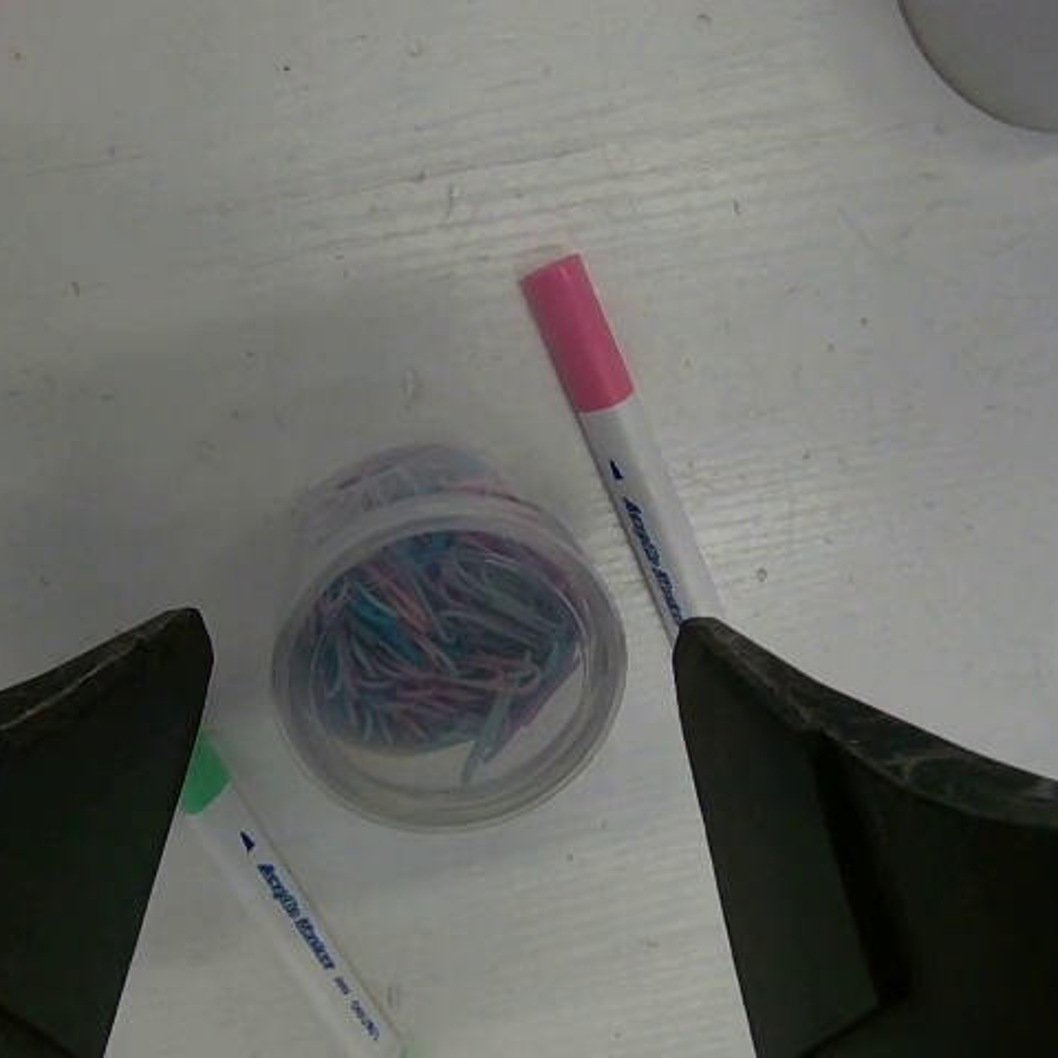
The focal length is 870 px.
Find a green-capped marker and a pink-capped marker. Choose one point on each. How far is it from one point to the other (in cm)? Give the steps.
Green-capped marker: pixel (276, 882), depth ≈ 20.1 cm
Pink-capped marker: pixel (618, 430), depth ≈ 17.9 cm
Gap across the image ≈ 12.7 cm
Depth gap = 20.1 − 17.9 = 2.2 cm
Straight-line distance = √(gap across the image² + depth gap²) = √(12.7² + 2.2²) = 12.9 cm
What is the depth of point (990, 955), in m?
0.06
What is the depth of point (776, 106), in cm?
17.4
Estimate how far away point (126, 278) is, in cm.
17.2
